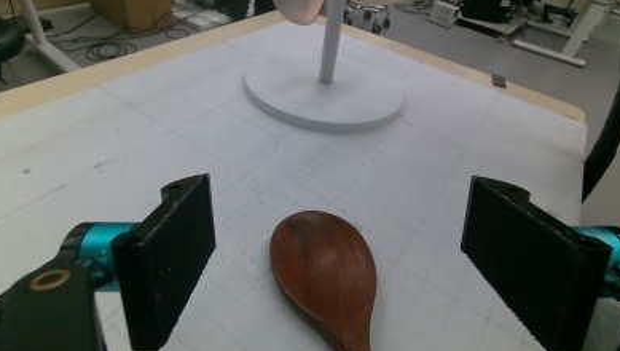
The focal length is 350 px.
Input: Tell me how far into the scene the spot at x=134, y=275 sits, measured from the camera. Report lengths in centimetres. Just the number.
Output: 6.2
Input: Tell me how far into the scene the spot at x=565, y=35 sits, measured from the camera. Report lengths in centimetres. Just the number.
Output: 284.1
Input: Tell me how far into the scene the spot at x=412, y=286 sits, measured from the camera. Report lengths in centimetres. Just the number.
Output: 25.3
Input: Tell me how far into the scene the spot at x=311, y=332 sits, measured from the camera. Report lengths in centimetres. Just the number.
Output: 21.8
